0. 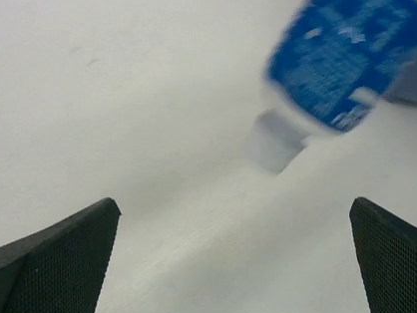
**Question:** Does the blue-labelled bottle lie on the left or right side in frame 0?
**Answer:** right

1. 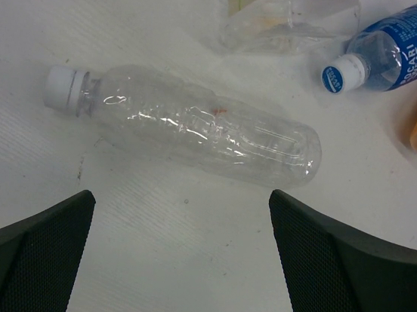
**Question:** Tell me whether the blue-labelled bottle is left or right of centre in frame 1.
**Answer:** right

